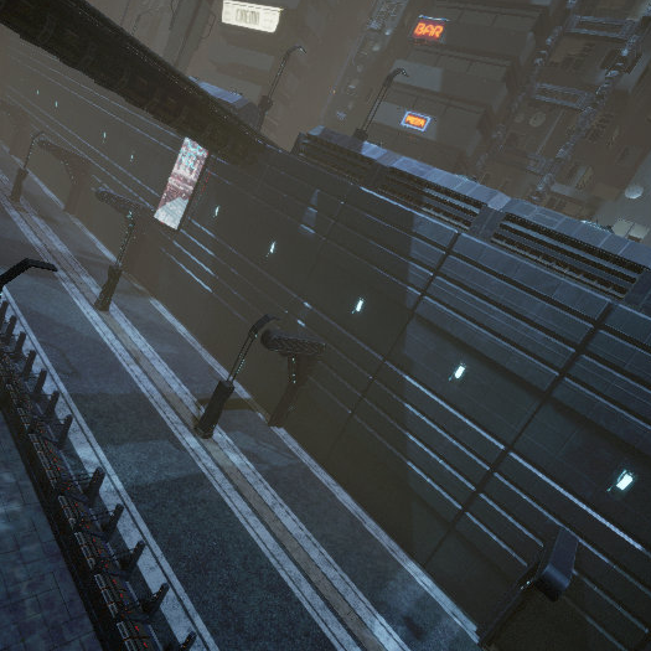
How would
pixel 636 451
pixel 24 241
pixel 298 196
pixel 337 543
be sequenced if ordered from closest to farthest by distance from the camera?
pixel 636 451 → pixel 337 543 → pixel 298 196 → pixel 24 241

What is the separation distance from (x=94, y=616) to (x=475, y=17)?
36.2 m

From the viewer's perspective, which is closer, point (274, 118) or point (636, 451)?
point (636, 451)

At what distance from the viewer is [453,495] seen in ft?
46.9

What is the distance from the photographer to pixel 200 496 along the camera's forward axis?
42.6 ft

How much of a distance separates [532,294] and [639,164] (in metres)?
21.2

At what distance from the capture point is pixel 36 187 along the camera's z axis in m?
39.3

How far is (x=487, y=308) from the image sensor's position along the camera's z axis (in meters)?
14.6

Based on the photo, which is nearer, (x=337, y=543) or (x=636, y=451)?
(x=636, y=451)

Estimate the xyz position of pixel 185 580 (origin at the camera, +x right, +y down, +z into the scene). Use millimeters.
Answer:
(-3602, 6635, 10028)

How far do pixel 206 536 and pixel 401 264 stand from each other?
12.4 meters

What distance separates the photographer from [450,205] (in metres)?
16.8

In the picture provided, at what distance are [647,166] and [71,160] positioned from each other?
41.5 metres

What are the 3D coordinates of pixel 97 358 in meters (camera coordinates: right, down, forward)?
(-9.79, 1.53, 17.67)

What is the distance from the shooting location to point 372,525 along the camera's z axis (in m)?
15.8

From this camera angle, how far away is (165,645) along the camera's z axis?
8438mm

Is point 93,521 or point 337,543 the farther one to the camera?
point 337,543

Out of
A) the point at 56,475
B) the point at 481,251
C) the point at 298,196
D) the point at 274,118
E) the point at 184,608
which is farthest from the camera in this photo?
the point at 274,118

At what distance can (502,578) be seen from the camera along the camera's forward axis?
13.1 metres

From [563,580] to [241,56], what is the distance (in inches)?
2053

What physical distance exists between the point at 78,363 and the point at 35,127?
41533 mm

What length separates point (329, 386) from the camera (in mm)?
18324

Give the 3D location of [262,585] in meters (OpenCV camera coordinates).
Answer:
(-1.78, 7.43, 10.88)
